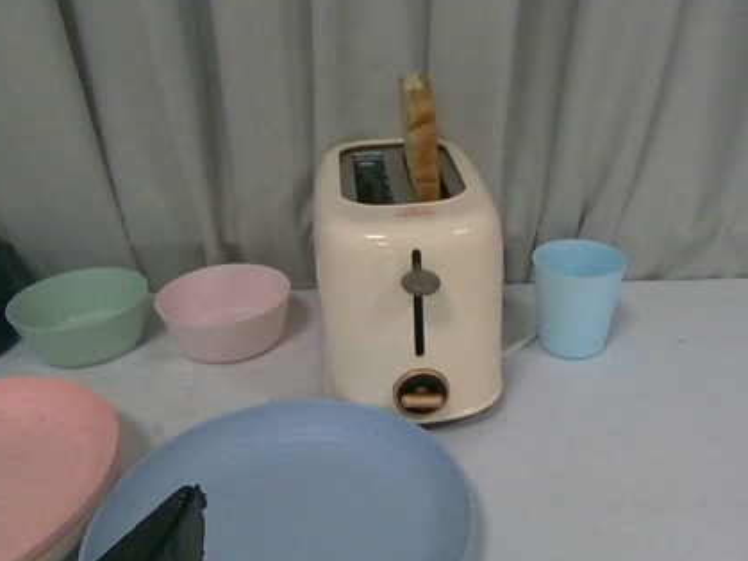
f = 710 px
- the blue plate near x=291, y=538 sideways correction: Left by 80 mm
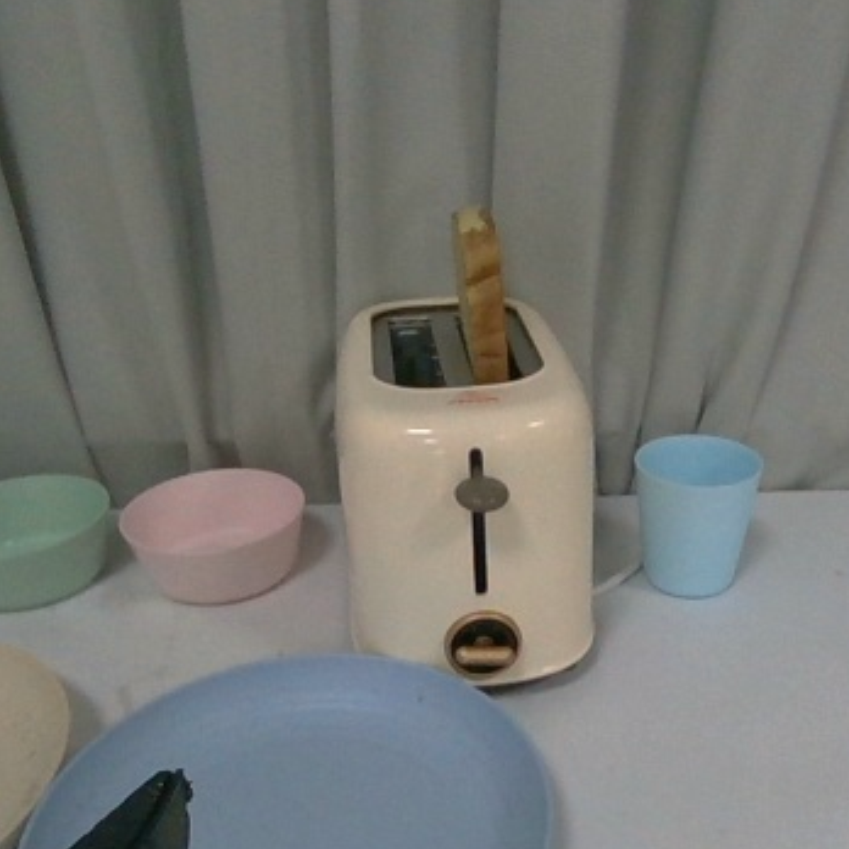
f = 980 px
- the blue plate near x=293, y=840 sideways correction: Left by 87 mm
